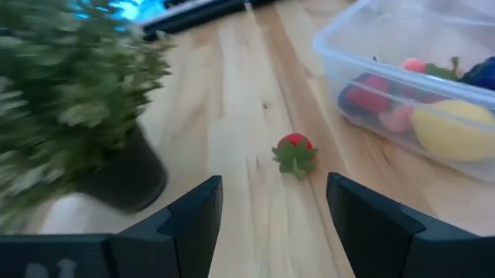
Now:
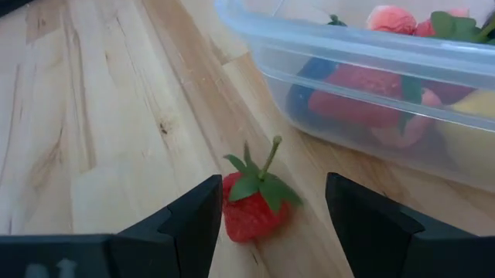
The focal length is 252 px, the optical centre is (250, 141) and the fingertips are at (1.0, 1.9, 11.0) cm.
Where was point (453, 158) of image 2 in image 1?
[420, 137]
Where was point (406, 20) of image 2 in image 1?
[421, 66]
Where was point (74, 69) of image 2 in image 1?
[217, 68]
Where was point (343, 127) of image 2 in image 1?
[365, 112]
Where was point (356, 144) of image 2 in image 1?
[373, 128]
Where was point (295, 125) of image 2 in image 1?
[342, 113]
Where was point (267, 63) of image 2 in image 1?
[331, 71]
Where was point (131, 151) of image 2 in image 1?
[244, 114]
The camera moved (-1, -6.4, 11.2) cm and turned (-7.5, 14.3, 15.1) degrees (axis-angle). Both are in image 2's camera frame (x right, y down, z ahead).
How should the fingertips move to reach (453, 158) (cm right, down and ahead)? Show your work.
Same point in image 1: (420, 137)
Lens distortion: small
With the camera's turn undone = (420, 137) rotated by (7.5, -14.3, -15.1) degrees = (333, 74)
Shift in x = 333 − 453 = -120 px
Pixels from centre = 333 − 250 = 83 px
Depth = (focal length × move right − pixels from centre × move ahead) / shift = (252 × (-1) − 83 × 11.2) / (-120) = (-252 − 929.6) / (-120) = -1181.6 / (-120) = 9.8 cm
Right of the camera ≈ 8.1 cm
Down from the camera ≈ 0.7 cm
From the fingertips = (right, down, depth) − fingertips = (8.1, 0.7, 9.8) − (1.0, 1.9, 11.0) = (7.1, -1.2, -1.2) cm
If I closed now, would that point be between the fingertips? no
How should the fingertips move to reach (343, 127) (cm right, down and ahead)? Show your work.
Same point in image 1: (365, 112)
Lens distortion: small
With the camera's turn undone = (365, 112) rotated by (7.5, -14.3, -15.1) degrees = (283, 61)
Shift in y = 61 − 127 = -66 px
Pixels from centre = 61 − 141 = -80 px
Depth = (focal length × move down − pixels from centre × move ahead) / shift = (252 × (-6.4) − (-80) × 11.2) / (-66) = (-1612.8 − (-896)) / (-66) = -716.8 / (-66) = 10.9 cm
Right of the camera = (x − centre x) × depth / focal length = (343 − 250) × 10.9 / 252 = 4.0 cm
Down from the camera = (y − centre y) × depth / focal length = (127 − 141) × 10.9 / 252 = -0.6 cm
From the fingertips = (right, down, depth) − fingertips = (4.0, -0.6, 10.9) − (1.0, 1.9, 11.0) = (3.0, -2.5, -0.1) cm
If I closed now, would that point be between the fingertips? no
